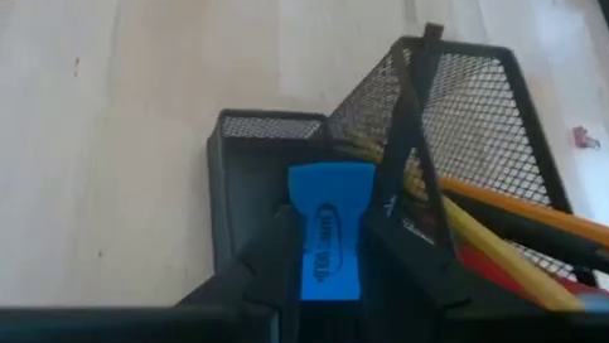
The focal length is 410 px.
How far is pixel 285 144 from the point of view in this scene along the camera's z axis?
0.675 feet

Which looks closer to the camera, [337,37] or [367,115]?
[367,115]

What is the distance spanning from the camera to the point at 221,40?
0.749ft

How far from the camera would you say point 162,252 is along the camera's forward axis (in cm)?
18.1

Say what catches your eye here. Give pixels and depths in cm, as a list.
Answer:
- black pen [566, 252]: 12.6 cm

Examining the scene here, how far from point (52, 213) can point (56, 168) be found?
2.0cm

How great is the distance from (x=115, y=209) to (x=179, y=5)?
121mm

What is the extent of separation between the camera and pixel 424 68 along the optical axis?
14.2cm

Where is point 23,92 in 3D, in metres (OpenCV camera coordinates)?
(-0.129, -0.036, 0.178)

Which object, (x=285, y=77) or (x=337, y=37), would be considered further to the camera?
(x=337, y=37)

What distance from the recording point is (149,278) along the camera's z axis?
0.578 ft

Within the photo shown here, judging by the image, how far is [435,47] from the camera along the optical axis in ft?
0.467

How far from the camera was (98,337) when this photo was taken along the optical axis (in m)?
0.034

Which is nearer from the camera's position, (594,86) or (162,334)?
(162,334)

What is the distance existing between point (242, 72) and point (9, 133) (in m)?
0.117

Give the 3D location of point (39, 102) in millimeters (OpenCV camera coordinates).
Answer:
(-122, -32, 179)

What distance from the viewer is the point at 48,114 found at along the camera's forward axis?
17.9 centimetres

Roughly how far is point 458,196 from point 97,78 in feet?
0.560
